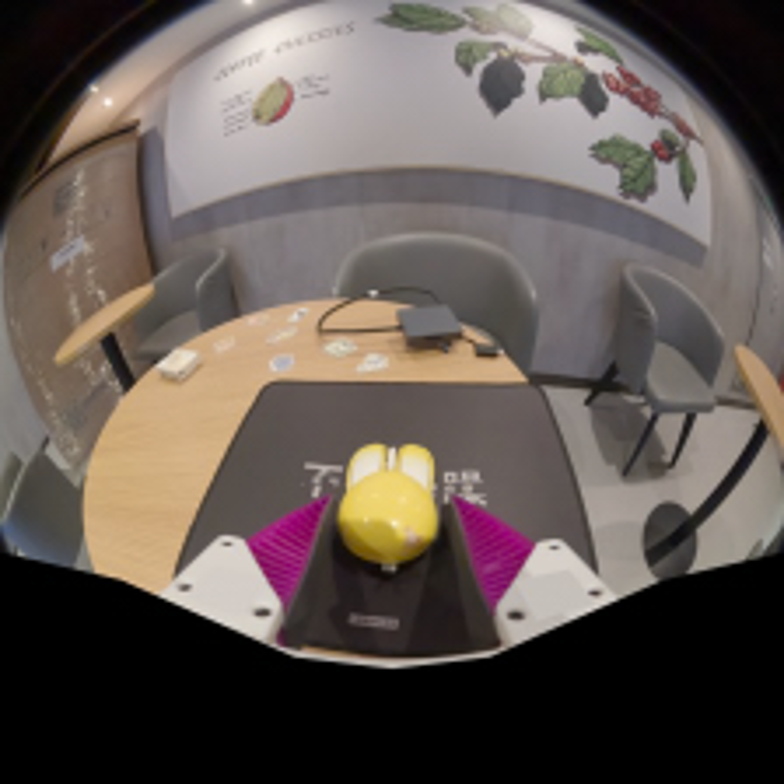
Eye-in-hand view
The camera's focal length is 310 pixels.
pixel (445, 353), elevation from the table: 0.0 centimeters
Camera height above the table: 19.9 centimeters
